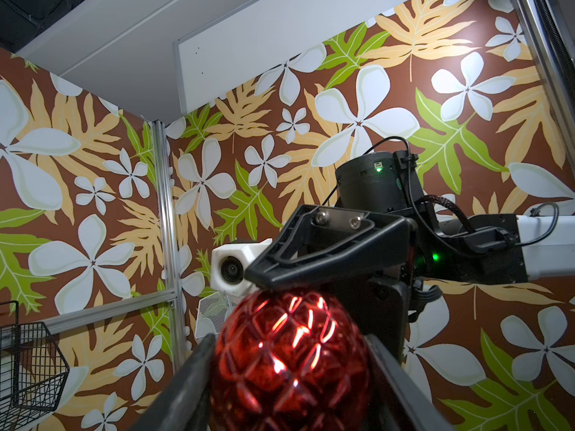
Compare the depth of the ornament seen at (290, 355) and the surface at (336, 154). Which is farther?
surface at (336, 154)

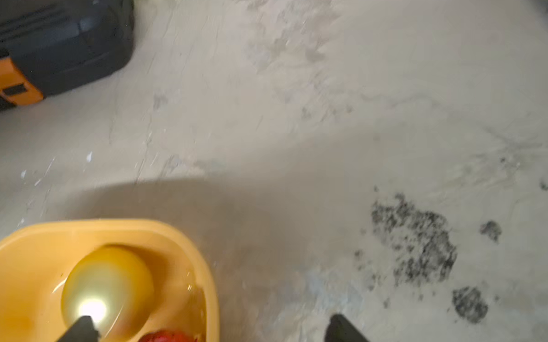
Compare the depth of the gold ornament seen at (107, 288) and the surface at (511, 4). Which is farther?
surface at (511, 4)

